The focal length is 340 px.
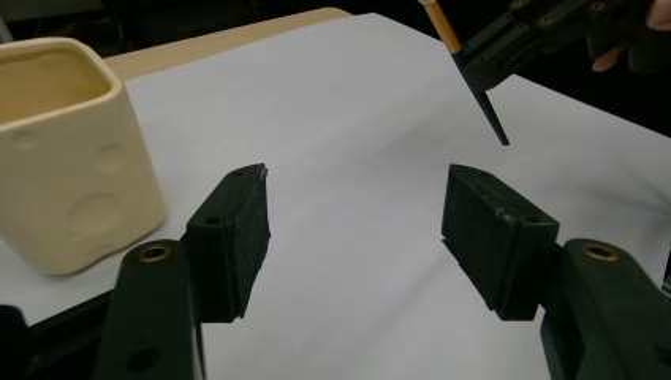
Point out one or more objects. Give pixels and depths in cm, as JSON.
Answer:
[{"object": "cup", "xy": [68, 149], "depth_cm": 16.3}, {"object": "brush", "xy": [489, 113], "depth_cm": 23.4}]

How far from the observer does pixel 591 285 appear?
62 millimetres

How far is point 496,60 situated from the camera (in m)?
0.200

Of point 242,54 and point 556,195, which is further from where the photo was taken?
point 242,54

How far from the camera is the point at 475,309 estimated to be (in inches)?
9.16

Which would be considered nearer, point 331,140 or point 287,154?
point 287,154

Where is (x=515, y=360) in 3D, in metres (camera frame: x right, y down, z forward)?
(0.112, 0.106, 0.212)

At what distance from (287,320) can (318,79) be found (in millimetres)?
298

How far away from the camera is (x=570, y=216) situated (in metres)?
0.309

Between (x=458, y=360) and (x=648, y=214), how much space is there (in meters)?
0.262

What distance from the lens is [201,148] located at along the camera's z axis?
0.310 meters

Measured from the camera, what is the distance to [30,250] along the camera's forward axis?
0.185 m

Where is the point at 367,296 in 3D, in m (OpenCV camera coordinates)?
(0.022, 0.071, 0.230)

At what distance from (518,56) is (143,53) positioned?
17.95 inches

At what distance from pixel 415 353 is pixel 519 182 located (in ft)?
0.687

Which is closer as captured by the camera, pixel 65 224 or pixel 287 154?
pixel 65 224

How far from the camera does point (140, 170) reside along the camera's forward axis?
20.0cm

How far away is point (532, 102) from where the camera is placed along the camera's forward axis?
1.471 feet
